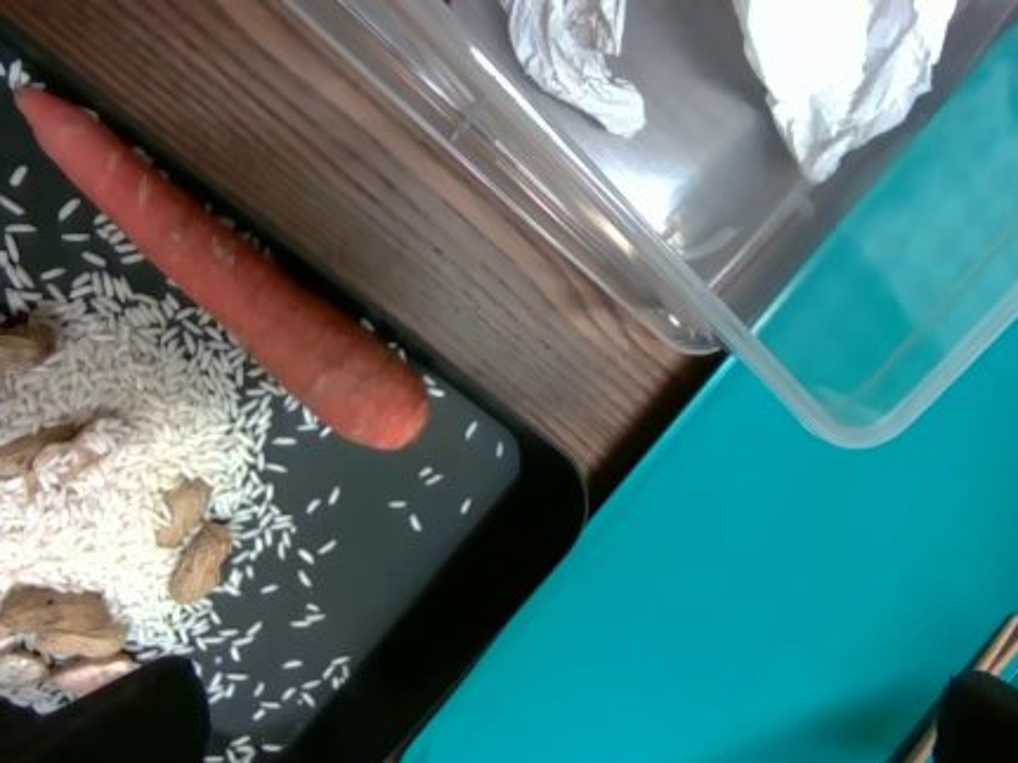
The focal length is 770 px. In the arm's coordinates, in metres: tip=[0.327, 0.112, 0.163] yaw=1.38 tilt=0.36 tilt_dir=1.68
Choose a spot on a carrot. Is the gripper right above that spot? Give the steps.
Carrot: at (305, 341)
Where the gripper would land: (404, 383)
Offset right in the image ≈ -0.025 m
Offset up in the image ≈ 0.014 m
Image right, in the arm's axes = (cos(yaw), sin(yaw)) = (cos(1.38), sin(1.38)) = (0.190, 0.982)
Image up, in the arm's axes = (-sin(yaw), cos(yaw)) = (-0.982, 0.190)
Move = offset right × image right + offset up × image up = -0.025 × (0.190, 0.982) + 0.014 × (-0.982, 0.190) = (-0.018, -0.022) m
Goal = tip + move = (0.327, 0.112) + (-0.018, -0.022) = (0.309, 0.090) m
Length of the move = √((-0.018)² + (-0.022)²) = 0.028 m
Lined up (within 0.02 m)? 0.028 ≥ 0.02, so no
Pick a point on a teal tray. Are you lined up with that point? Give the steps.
Teal tray: at (683, 712)
Where the gripper would land: (404, 383)
Offset right in the image ≈ 0.116 m
Offset up in the image ≈ -0.171 m
Image right, in the arm's axes = (cos(yaw), sin(yaw)) = (cos(1.38), sin(1.38)) = (0.190, 0.982)
Image up, in the arm's axes = (-sin(yaw), cos(yaw)) = (-0.982, 0.190)
Move = offset right × image right + offset up × image up = 0.116 × (0.190, 0.982) + (-0.171) × (-0.982, 0.190) = (0.190, 0.081) m
Goal = tip + move = (0.327, 0.112) + (0.190, 0.081) = (0.517, 0.193) m
Length of the move = √(0.190² + 0.081²) = 0.207 m
Lined up (within 0.02 m)? 0.207 ≥ 0.02, so no
